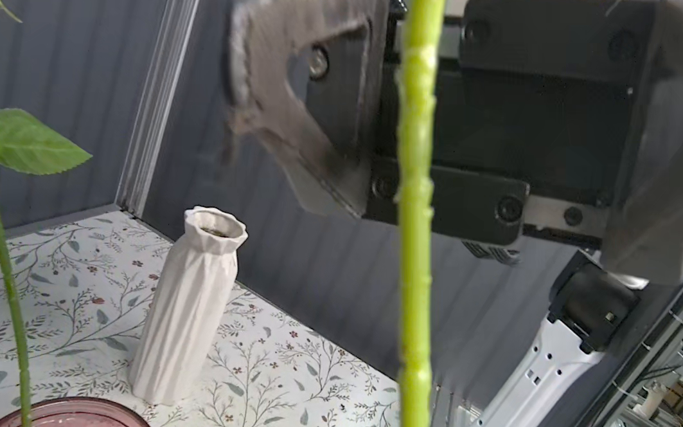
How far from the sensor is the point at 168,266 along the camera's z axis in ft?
1.730

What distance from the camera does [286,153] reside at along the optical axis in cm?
9.6

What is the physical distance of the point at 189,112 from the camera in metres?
0.911

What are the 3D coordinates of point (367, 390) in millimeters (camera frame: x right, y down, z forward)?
(50, 296, 751)

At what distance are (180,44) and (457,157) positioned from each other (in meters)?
0.852

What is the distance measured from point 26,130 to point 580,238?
0.968 feet

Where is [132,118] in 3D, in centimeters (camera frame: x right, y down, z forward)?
(-39.0, -16.5, 91.0)

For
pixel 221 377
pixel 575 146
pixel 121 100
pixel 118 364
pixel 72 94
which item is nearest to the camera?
pixel 575 146

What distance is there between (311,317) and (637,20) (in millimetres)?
855

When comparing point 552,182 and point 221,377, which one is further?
point 221,377

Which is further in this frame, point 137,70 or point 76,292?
point 137,70

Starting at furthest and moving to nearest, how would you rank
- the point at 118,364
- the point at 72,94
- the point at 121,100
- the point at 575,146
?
the point at 121,100
the point at 72,94
the point at 118,364
the point at 575,146

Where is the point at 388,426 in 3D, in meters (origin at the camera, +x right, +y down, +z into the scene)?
(0.081, 0.333, 0.695)

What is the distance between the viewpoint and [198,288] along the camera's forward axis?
1.705ft

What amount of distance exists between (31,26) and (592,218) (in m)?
0.770

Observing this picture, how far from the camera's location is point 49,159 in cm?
27.9

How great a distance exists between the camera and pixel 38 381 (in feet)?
1.816

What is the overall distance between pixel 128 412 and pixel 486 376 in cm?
68.2

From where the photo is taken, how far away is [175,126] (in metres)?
0.929

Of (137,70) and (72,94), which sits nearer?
(72,94)

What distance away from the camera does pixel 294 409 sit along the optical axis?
2.153 feet

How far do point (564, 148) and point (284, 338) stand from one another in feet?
2.374

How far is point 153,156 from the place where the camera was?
0.957 meters
